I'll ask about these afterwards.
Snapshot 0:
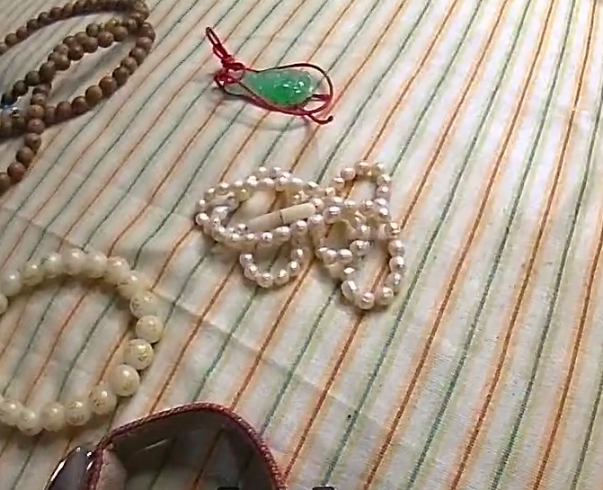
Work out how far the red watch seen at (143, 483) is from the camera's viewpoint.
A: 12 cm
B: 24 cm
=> A
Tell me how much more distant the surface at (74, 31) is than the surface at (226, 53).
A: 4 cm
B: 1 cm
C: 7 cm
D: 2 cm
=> A
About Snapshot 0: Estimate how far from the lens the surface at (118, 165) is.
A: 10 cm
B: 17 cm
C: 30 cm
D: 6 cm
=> B
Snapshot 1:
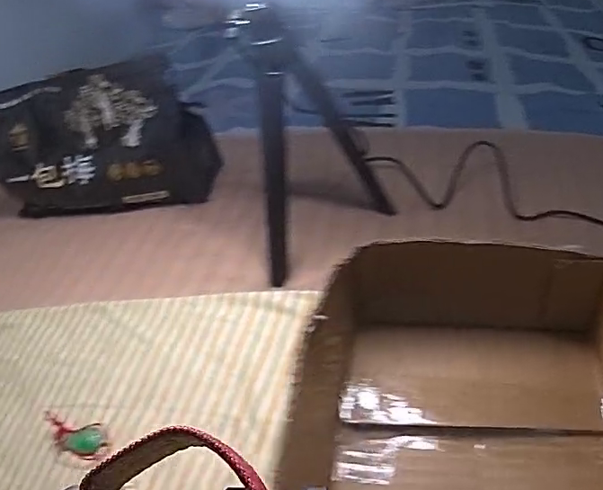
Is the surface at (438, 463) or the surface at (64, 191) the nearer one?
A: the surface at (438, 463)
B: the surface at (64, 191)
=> A
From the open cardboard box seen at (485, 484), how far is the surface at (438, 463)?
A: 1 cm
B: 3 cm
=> B
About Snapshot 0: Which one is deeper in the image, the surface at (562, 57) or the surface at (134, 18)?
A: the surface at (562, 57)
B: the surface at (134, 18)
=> B
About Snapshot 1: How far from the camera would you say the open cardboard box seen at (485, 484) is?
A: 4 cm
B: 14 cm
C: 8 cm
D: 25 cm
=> D
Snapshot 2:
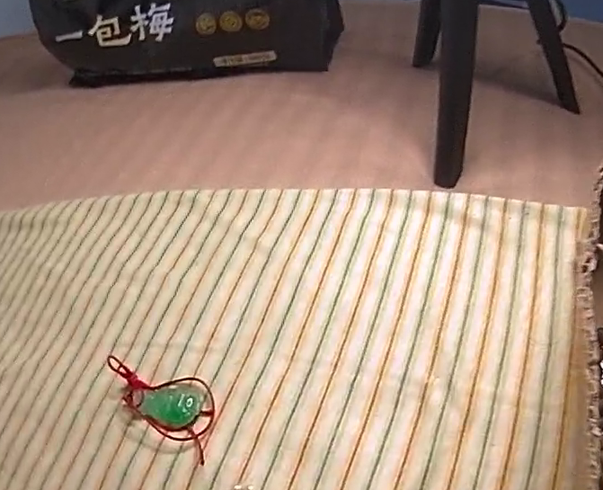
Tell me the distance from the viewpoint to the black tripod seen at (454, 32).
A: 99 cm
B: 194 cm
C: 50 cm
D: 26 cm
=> D
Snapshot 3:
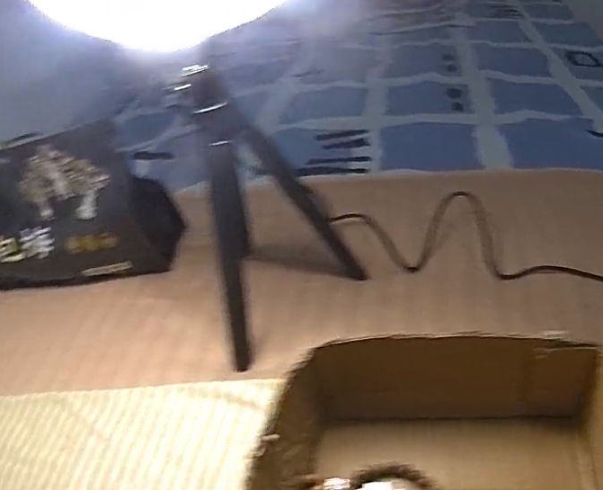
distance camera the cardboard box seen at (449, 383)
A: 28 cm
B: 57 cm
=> A
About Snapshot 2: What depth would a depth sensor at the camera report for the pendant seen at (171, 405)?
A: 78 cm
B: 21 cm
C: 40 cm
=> B
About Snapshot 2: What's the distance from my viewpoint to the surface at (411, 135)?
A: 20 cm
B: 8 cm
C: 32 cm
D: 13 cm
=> C
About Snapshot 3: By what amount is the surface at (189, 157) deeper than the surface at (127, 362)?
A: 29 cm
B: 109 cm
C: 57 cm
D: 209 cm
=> A
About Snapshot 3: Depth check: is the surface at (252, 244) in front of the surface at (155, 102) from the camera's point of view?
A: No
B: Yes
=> B
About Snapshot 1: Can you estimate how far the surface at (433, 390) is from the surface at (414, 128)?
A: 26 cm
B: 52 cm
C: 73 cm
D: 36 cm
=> D
